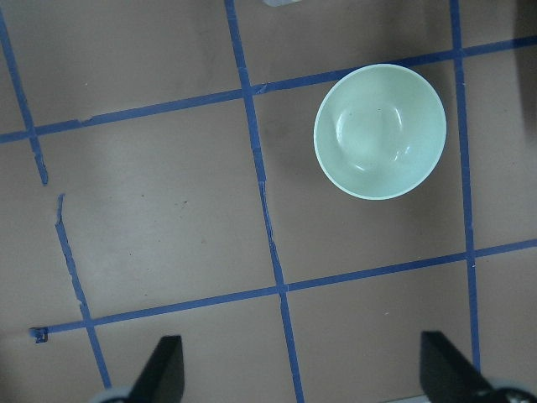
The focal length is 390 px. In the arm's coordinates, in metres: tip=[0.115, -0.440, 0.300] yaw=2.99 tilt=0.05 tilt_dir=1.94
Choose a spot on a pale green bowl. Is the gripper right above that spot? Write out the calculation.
Pale green bowl: at (379, 130)
Going straight down, the gripper lands at: (274, 210)
Gap right in the picture ≈ 0.122 m
Gap up in the picture ≈ 0.090 m
Picture right, in the arm's axes = (cos(yaw), sin(yaw)) = (cos(2.99), sin(2.99)) = (-0.989, 0.151)
Picture up, in the arm's axes = (-sin(yaw), cos(yaw)) = (-0.151, -0.989)
Move = gap right · picture right + gap up · picture up = 0.122 · (-0.989, 0.151) + 0.090 · (-0.151, -0.989) = (-0.134, -0.071) m
Goal = tip + move = (0.115, -0.440) + (-0.134, -0.071) = (-0.019, -0.511) m
Length of the move = √((-0.134)² + (-0.071)²) = 0.152 m
Lined up (within 0.02 m)? 0.152 ≥ 0.02, so no
